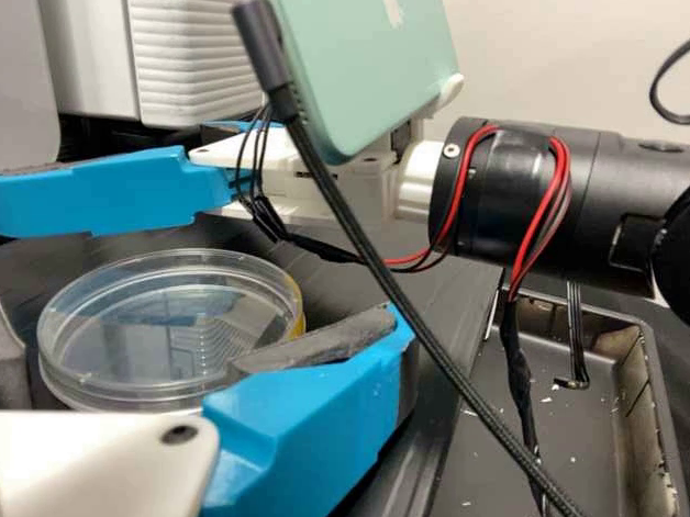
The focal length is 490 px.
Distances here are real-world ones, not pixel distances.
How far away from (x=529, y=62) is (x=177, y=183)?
441 mm

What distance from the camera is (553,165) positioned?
6.54 inches

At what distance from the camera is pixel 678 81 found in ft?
1.606

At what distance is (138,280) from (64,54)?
23.5 cm

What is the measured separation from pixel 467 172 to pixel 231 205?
107 mm

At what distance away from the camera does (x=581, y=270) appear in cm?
17.2

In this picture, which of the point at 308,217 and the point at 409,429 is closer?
the point at 409,429

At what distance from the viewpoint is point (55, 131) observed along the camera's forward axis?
0.334m

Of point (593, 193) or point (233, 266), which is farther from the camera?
point (233, 266)

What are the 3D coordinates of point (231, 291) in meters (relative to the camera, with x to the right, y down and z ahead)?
(-0.050, 0.014, 0.217)

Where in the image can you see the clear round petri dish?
[171,326]

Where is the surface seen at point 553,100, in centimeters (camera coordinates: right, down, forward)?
(22.0, -16.7, 52.6)

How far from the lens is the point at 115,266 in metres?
0.205

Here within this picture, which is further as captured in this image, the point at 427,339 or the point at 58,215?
the point at 58,215

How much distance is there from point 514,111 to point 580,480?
37.3cm

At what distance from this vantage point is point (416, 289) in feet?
0.810

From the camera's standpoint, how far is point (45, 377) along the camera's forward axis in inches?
6.21

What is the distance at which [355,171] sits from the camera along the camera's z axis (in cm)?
18.7
